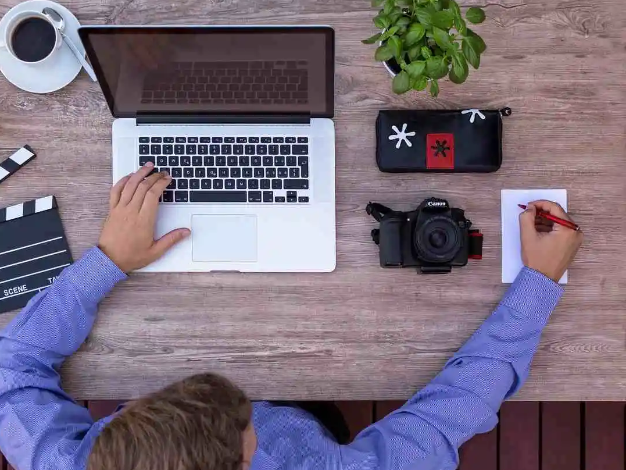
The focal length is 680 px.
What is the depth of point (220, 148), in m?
1.073
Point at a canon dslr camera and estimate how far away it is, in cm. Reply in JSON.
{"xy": [425, 237], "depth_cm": 102.3}
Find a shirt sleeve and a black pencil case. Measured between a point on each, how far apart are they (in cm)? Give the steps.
Shirt sleeve: at (36, 370), depth ≈ 103.3 cm
Black pencil case: at (439, 141), depth ≈ 106.1 cm
Difference across the image ≈ 71.3 cm
Depth difference = 106.1 - 103.3 = 2.8 cm
Straight-line distance = √(difference across the image² + depth difference²) = √(71.3² + 2.8²) = 71.4 cm
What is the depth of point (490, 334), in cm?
103.9
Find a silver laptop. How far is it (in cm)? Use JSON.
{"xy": [229, 139], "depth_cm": 107.2}
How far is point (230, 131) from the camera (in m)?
1.071
